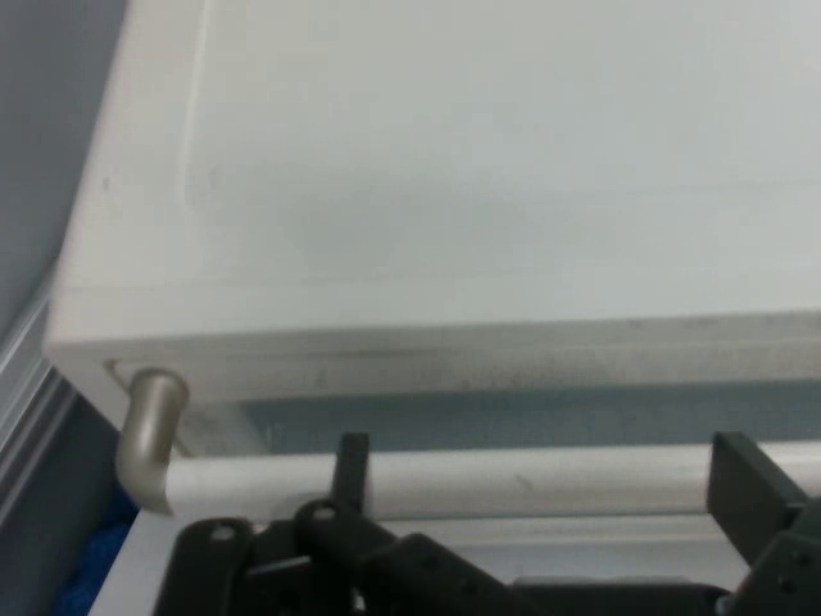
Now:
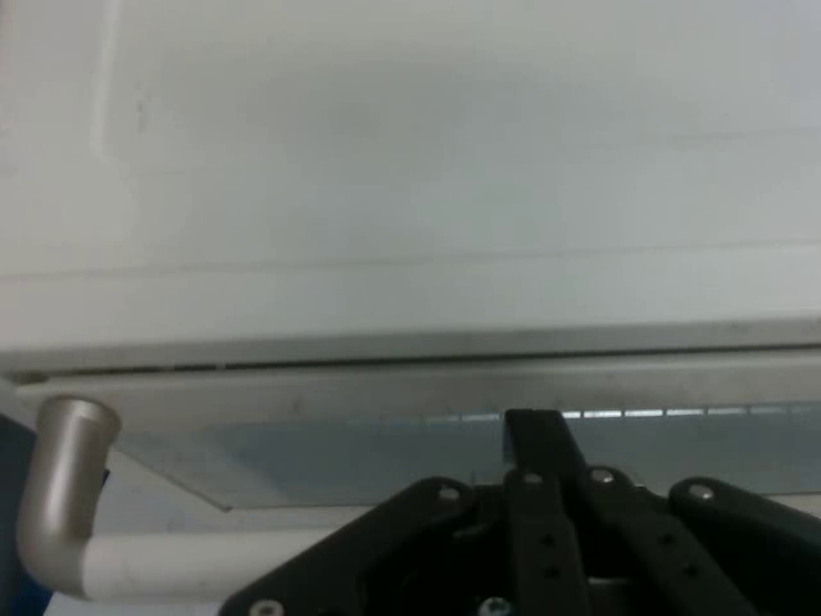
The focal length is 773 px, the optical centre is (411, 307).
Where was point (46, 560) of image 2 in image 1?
[138, 479]
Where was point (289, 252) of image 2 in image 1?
[316, 268]
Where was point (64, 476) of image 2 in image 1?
[151, 424]
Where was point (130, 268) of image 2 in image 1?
[204, 279]
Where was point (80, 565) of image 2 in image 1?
[163, 480]
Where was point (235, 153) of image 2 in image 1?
[279, 202]
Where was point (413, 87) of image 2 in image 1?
[406, 159]
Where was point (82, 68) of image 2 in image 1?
[171, 144]
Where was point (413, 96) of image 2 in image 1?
[406, 165]
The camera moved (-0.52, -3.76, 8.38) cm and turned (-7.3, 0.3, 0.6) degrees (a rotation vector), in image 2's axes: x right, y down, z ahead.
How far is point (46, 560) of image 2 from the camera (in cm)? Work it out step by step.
Same point in image 1: (138, 479)
Lens distortion: small
Without the rotation = (138, 479) rotated by (7.3, -0.3, -0.6) degrees = (140, 381)
Disparity in y = 381 - 560 = -179 px
Pixels from centre = 381 - 307 = 74 px
Depth = (focal length × move down - pixels from centre × move ahead) / disparity = (773 × (-3.76) - 74 × 8.38) / (-179) = (-2906.48 - 620.12) / (-179) = -3526.6 / (-179) = 19.7 cm
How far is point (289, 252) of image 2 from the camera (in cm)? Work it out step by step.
Same point in image 1: (316, 268)
Lens distortion: small
Without the rotation = (316, 268) rotated by (7.3, -0.3, -0.6) degrees = (310, 169)
Disparity in y = 169 - 252 = -83 px
Pixels from centre = 169 - 307 = -138 px
Depth = (focal length × move down - pixels from centre × move ahead) / disparity = (773 × (-3.76) - (-138) × 8.38) / (-83) = (-2906.48 - (-1156.44)) / (-83) = -1750.04 / (-83) = 21.1 cm
